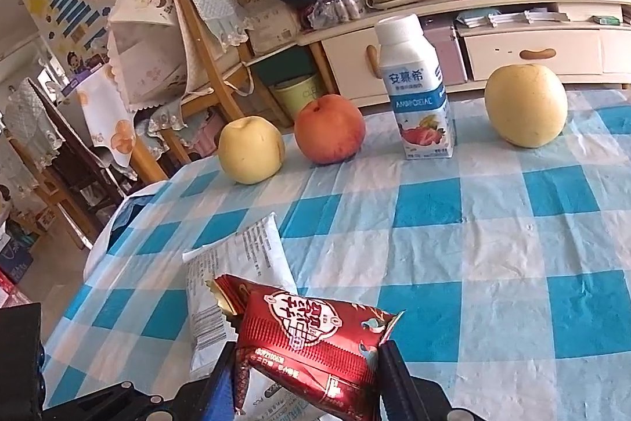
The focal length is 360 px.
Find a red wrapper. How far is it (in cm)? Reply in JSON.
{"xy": [317, 347], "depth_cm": 11.2}
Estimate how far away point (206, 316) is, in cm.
25.0
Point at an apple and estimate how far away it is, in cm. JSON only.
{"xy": [330, 129], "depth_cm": 34.9}
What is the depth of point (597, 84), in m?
0.96
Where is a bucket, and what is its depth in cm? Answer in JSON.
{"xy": [294, 93], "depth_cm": 150.7}
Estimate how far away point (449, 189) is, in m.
0.28
